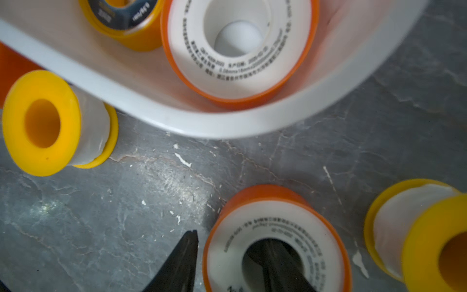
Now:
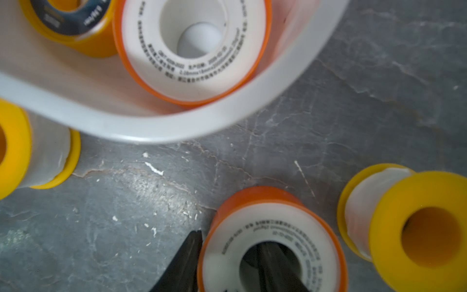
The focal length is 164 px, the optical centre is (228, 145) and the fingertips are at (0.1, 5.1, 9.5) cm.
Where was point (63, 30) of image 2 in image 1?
[114, 24]
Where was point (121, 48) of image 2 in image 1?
[166, 43]
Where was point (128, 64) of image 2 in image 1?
[171, 59]
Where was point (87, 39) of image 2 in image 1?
[134, 33]
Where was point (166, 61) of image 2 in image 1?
[207, 58]
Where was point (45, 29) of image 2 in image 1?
[98, 23]
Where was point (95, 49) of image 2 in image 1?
[139, 44]
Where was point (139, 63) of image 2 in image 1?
[181, 59]
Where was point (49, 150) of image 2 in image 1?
[93, 134]
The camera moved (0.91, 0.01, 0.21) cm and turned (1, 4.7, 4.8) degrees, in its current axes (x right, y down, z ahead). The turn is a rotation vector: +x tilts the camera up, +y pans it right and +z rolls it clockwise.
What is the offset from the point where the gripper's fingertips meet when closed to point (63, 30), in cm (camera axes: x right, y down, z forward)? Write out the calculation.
In image 1: (114, 24)
Lens distortion: small
With the camera's turn undone = (114, 24) rotated by (-1, -4.7, -4.8) degrees = (84, 32)
Disparity in x = 84 − 63 = 21 px
Pixels from centre = 84 − 228 = -144 px
Depth = (focal length × move right − pixels from centre × move ahead) ÷ disparity = (164 × 0.91 − (-144) × 0.21) ÷ 21 = (149.24 − (-30.24)) ÷ 21 = 179.48 ÷ 21 = 8.5 cm
Right of the camera ≈ -8.6 cm
Down from the camera ≈ -5.6 cm
From the fingertips = (right, down, depth) − fingertips = (-8.6, -5.6, 8.5) − (0.1, 5.1, 9.5) = (-8.7, -10.7, -1.0) cm
If I closed now, would that point be between the fingertips? no
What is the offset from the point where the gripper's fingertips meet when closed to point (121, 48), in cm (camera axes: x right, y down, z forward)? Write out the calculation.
In image 1: (166, 43)
Lens distortion: small
With the camera's turn undone = (166, 43) rotated by (-1, -4.7, -4.8) degrees = (142, 49)
Disparity in x = 142 − 121 = 21 px
Pixels from centre = 142 − 228 = -86 px
Depth = (focal length × move right − pixels from centre × move ahead) ÷ disparity = (164 × 0.91 − (-86) × 0.21) ÷ 21 = (149.24 − (-18.06)) ÷ 21 = 167.3 ÷ 21 = 8.0 cm
Right of the camera ≈ -5.2 cm
Down from the camera ≈ -4.4 cm
From the fingertips = (right, down, depth) − fingertips = (-5.2, -4.4, 8.0) − (0.1, 5.1, 9.5) = (-5.3, -9.5, -1.5) cm
If I closed now, would that point be between the fingertips? no
